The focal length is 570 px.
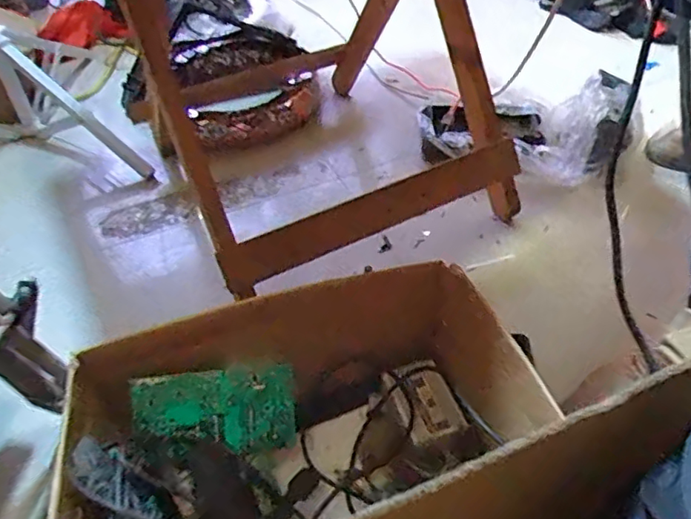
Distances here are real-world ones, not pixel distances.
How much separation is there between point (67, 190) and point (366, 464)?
768mm

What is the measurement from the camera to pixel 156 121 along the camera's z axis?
1032mm

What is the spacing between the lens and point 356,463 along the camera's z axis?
58.3 centimetres

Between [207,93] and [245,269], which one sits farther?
[207,93]

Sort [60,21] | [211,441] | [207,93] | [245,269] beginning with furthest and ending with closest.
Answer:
[60,21]
[207,93]
[245,269]
[211,441]

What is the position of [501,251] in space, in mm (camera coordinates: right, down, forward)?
(239, -12, 875)

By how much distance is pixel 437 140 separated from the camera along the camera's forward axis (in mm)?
998

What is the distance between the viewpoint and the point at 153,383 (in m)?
0.546

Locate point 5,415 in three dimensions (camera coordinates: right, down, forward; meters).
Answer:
(-0.402, 0.184, 0.675)

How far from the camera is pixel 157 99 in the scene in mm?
1034

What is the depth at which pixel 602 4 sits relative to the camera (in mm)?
1384

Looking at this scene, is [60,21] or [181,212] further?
[60,21]

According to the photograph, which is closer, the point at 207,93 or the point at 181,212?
the point at 181,212

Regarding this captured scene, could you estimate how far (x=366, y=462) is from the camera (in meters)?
0.557

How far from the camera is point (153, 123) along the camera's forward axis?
1.024m

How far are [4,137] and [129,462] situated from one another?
0.879 meters

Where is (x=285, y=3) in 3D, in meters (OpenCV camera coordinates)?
(-0.154, -0.652, 1.453)

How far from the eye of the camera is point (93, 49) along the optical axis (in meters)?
1.299

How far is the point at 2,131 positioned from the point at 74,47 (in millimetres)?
275

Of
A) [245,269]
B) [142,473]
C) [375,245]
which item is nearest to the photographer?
[142,473]

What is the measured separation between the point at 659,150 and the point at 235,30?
92.9 centimetres

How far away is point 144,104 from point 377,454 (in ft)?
2.485

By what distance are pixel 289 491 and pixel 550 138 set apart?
707 millimetres
